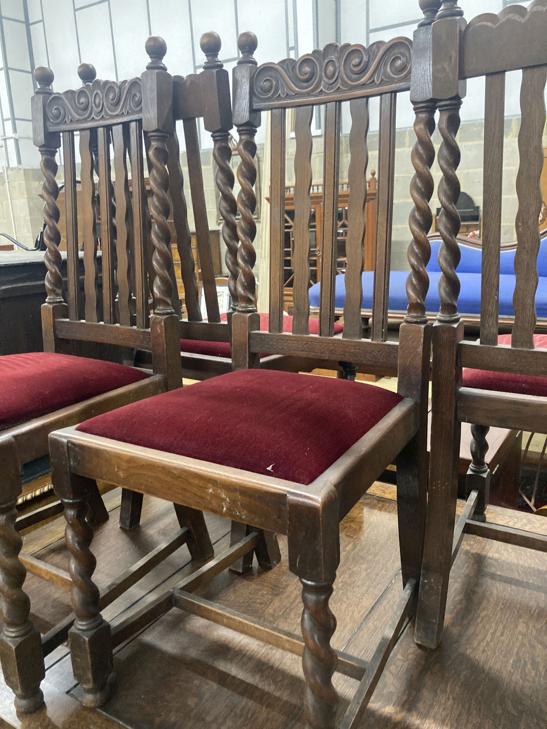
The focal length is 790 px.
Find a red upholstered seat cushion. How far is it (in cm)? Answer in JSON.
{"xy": [254, 422], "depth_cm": 106.4}
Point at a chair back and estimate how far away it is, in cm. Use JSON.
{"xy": [120, 211], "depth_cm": 147.6}
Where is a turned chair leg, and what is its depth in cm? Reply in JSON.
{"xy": [82, 582], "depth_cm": 116.9}
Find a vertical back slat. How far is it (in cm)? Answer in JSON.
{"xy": [492, 206], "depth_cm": 115.7}
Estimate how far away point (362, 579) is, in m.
1.478
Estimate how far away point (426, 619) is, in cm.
129.5
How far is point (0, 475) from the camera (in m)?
1.150
